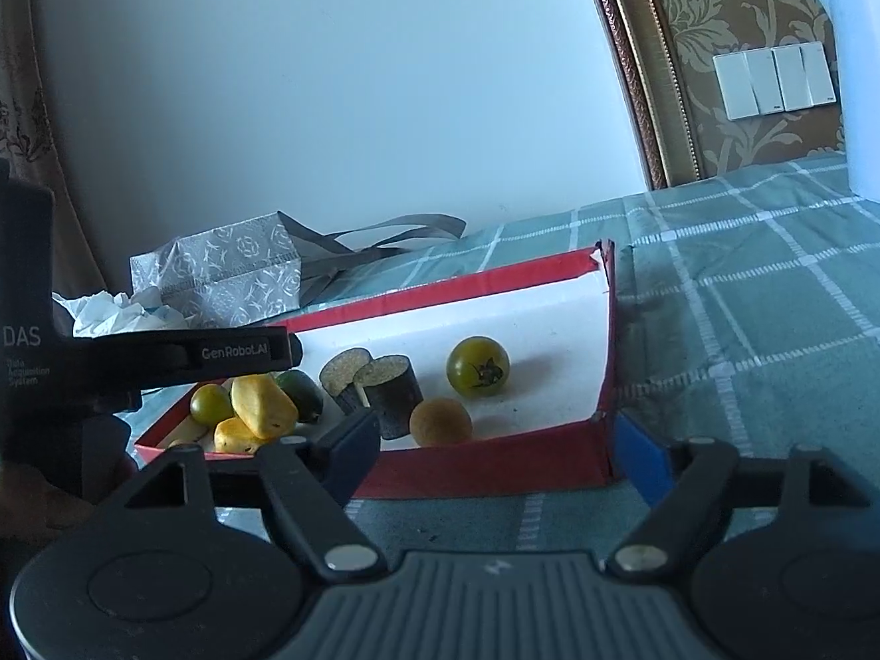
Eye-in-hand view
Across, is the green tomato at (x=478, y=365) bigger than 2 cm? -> yes
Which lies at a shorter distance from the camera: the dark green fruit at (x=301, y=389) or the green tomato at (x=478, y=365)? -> Depth-wise, of the dark green fruit at (x=301, y=389) and the green tomato at (x=478, y=365), the nearer is the green tomato.
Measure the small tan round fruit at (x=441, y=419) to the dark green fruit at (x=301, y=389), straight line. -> distance from the small tan round fruit at (x=441, y=419) to the dark green fruit at (x=301, y=389) is roughly 13 cm
